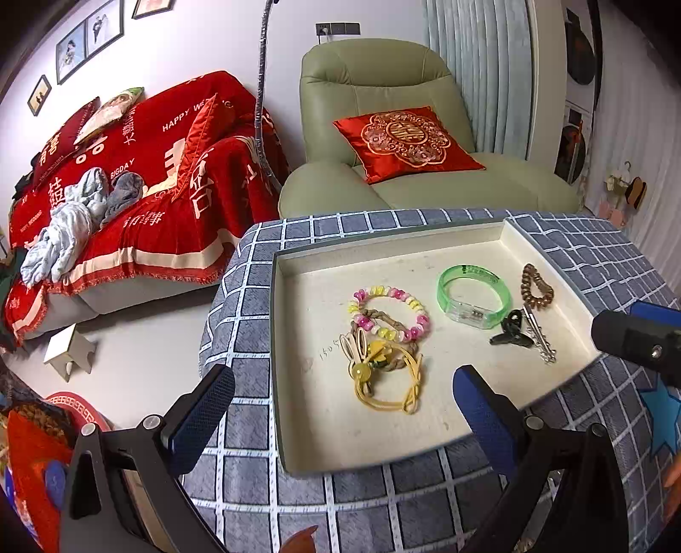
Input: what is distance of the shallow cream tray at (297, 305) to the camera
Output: 9.8 in
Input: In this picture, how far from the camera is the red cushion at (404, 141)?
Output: 28.7 in
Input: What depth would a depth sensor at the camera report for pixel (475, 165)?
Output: 28.7 in
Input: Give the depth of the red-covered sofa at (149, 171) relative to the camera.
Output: 37.6 in
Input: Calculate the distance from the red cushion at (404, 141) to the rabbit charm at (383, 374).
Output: 30.8 in
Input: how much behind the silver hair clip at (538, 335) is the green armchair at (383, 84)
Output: 26.6 in
